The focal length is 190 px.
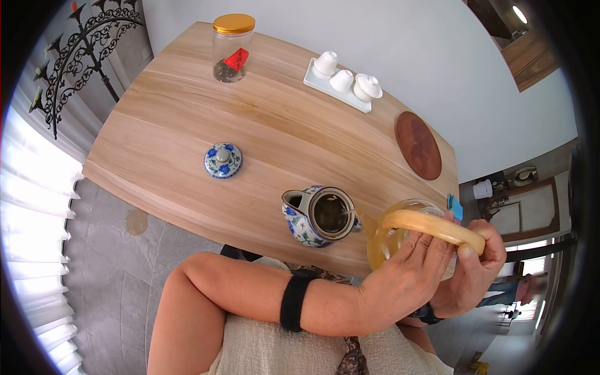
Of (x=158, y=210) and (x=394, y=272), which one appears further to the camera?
(x=158, y=210)

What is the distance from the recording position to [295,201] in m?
0.294

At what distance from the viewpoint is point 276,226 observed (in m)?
0.351

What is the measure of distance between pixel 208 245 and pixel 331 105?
2.913 feet

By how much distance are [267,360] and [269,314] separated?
0.172 feet

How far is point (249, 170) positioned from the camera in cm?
36.0

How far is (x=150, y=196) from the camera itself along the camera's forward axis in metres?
0.287

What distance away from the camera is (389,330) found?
0.597ft

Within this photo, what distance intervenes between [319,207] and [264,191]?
108mm

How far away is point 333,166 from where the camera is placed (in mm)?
417

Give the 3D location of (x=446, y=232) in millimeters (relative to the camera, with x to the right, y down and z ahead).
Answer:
(142, 40, 130)

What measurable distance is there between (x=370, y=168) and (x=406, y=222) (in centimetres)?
31.6

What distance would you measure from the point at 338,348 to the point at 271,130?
0.395 metres

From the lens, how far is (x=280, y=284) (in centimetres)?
18.2

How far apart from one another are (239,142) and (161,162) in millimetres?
166

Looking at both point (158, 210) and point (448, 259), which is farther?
point (158, 210)

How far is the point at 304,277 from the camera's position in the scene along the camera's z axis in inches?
7.12

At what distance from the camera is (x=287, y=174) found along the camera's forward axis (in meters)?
0.380

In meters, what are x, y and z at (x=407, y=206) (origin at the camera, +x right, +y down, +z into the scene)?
(0.164, 0.023, 0.234)

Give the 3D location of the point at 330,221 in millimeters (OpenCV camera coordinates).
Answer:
(65, 53, 312)
